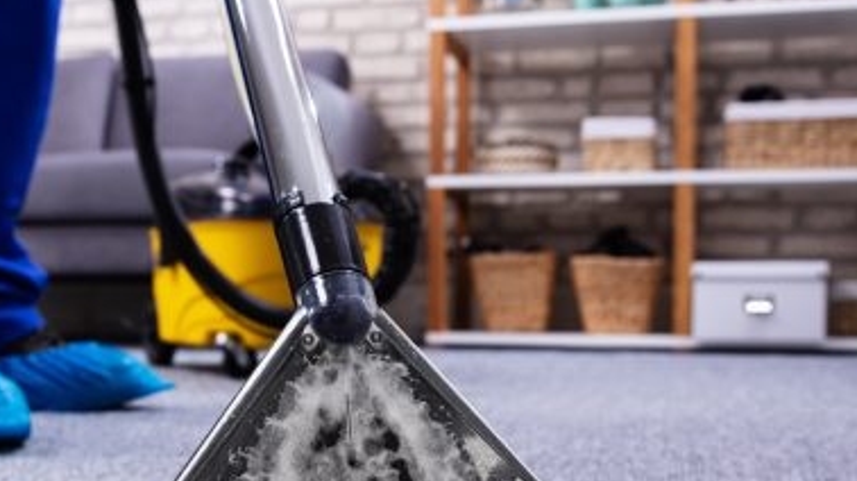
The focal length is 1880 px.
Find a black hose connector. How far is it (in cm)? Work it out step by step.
Pixel: (318, 241)
Opposite edges: (279, 243), (357, 239)
Size in the image = √((357 − 279)² + (243 − 239)²) = 78 px
True size ≈ 5.2 cm
Depth = focal length × true size ÷ size in the image = 1880 × 5.2 ÷ 78 = 125.3 cm
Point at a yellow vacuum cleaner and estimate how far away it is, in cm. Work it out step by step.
Pixel: (252, 257)
Opposite edges: (155, 307), (402, 184)
Size in the image = √((402 − 155)² + (307 − 184)²) = 276 px
True size ≈ 37.4 cm
Depth = focal length × true size ÷ size in the image = 1880 × 37.4 ÷ 276 = 254.8 cm
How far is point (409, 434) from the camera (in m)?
1.22
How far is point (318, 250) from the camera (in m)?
1.25
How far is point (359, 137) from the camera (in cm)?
343.2
